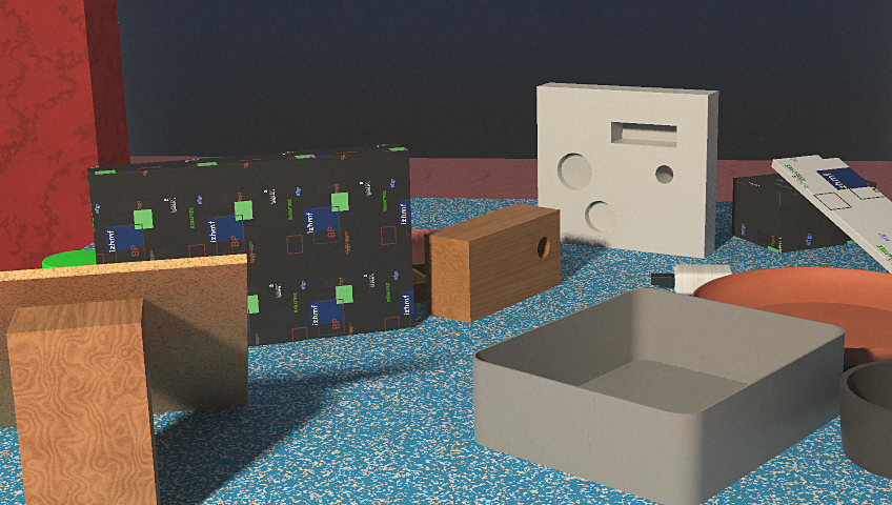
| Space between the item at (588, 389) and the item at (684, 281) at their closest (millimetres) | 164 |
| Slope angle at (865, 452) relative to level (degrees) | 84 |
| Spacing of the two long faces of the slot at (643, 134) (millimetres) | 20 |
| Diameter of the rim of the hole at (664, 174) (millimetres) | 17 |
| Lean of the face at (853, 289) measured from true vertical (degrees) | 58 |
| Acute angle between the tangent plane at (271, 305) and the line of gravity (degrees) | 0 |
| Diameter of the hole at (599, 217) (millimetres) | 31 |
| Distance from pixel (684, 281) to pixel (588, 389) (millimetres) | 370 |
